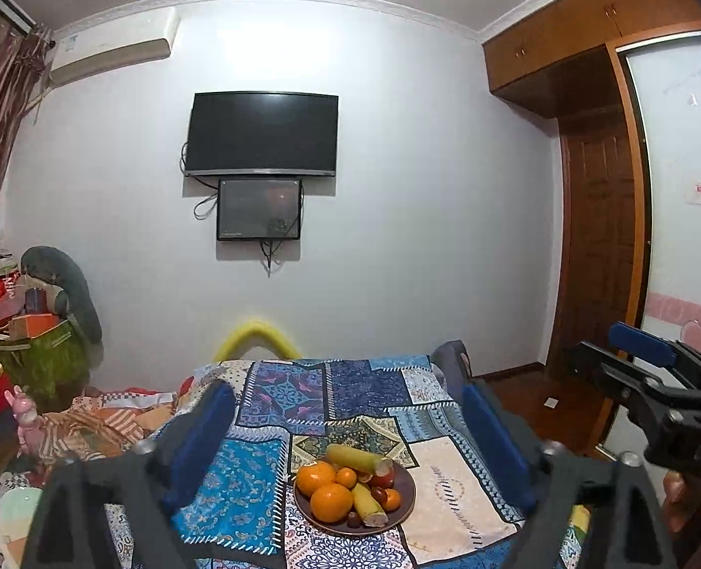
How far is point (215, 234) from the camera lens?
139.7 centimetres

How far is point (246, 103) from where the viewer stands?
126.2cm

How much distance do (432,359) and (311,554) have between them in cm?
153.8

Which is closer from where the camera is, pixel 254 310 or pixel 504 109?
pixel 254 310

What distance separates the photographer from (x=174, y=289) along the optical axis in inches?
53.88

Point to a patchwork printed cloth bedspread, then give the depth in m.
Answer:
(268, 483), 0.420 m

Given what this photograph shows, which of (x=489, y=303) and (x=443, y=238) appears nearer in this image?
(x=443, y=238)

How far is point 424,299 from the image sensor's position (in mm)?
1755

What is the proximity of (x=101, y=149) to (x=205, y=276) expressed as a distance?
0.950 meters

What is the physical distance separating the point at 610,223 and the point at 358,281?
171.2 cm

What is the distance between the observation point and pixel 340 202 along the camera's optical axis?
1539 mm

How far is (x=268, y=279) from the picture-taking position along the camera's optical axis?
150.0cm

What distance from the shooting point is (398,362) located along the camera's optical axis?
88.1 cm

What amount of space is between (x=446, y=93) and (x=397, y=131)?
18.71 inches

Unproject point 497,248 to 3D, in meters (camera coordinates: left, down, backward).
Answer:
(-0.947, -0.241, -1.855)

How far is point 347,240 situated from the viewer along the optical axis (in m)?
1.579

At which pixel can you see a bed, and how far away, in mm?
(369, 392), 763 mm

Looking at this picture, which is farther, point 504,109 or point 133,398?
point 504,109

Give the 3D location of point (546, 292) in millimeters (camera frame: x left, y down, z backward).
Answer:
(-1503, 46, -2059)
